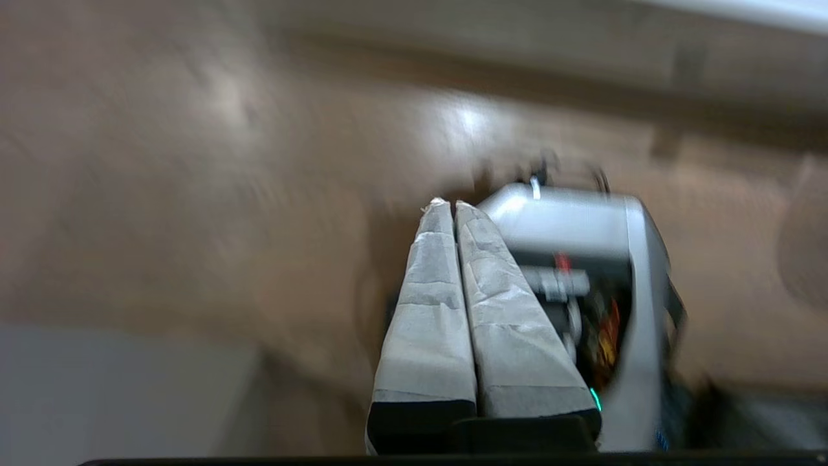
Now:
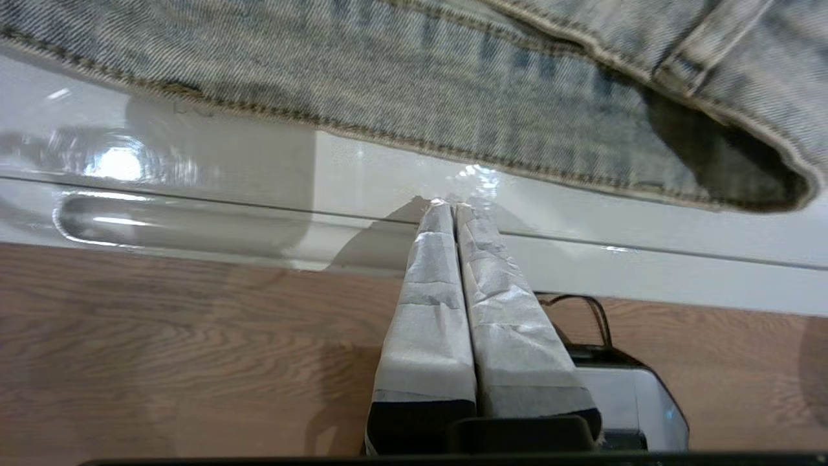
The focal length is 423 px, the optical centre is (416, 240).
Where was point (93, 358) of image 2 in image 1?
[188, 212]
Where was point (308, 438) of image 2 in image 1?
[358, 286]
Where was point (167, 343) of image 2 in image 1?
[246, 202]
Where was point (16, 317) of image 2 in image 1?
[129, 176]
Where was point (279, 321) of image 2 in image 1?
[335, 185]
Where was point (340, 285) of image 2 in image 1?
[385, 155]
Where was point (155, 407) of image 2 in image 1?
[237, 255]
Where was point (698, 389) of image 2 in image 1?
[687, 258]
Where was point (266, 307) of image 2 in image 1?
[324, 173]
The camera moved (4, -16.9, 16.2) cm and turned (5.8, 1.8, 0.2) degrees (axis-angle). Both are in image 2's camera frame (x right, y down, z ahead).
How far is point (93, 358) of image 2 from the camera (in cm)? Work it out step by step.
In image 1: (188, 212)
Lens distortion: small
Corrected for the turn = (188, 212) rotated by (-5.8, -1.8, -0.2) degrees = (171, 256)
Shift in y = 256 - 358 = -102 px
Pixels from centre = 256 - 240 = 16 px
Depth = (focal length * move down - pixels from centre * move ahead) / shift = (423 * (-16.9) - 16 * 16.2) / (-102) = (-7148.7 - 259.2) / (-102) = -7407.9 / (-102) = 72.6 cm
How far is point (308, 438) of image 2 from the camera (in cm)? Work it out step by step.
In image 1: (358, 286)
Lens distortion: small
Corrected for the turn = (358, 286) rotated by (-5.8, -1.8, -0.2) degrees = (344, 331)
Shift in y = 331 - 438 = -107 px
Pixels from centre = 331 - 240 = 91 px
Depth = (focal length * move down - pixels from centre * move ahead) / shift = (423 * (-16.9) - 91 * 16.2) / (-107) = (-7148.7 - 1474.2) / (-107) = -8622.9 / (-107) = 80.6 cm
